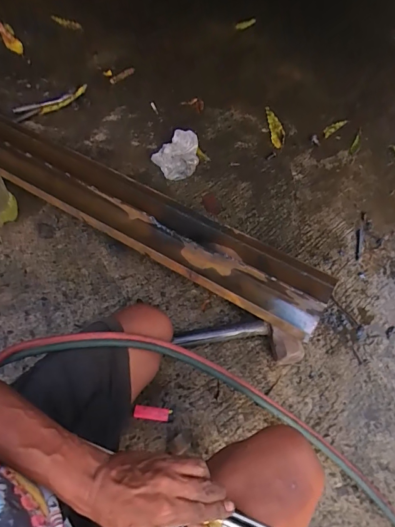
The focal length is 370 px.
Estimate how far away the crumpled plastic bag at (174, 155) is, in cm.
103.5
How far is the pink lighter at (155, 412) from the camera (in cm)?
72.1
